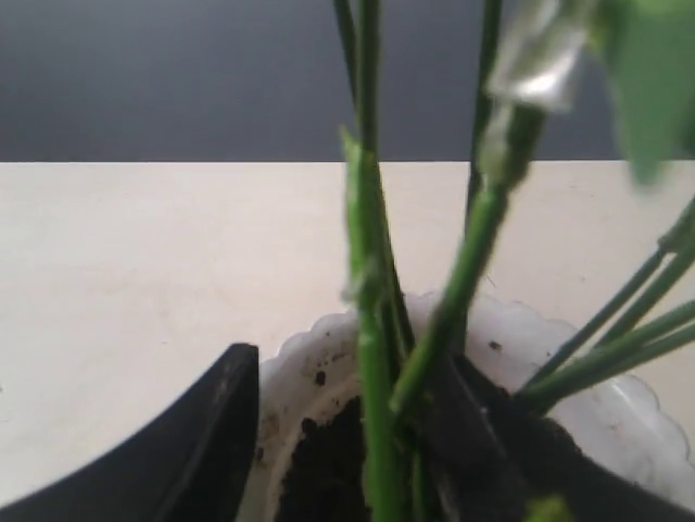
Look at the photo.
Does the distance from the fingertips to the pot at (305, 370), in a straight line, come to more than 1.4in? Write 1 for yes and 0 for no.
Answer:
1
Should the gripper go down or up in the frame to narrow its gap to the dark soil at (326, 467)?
Answer:
Down
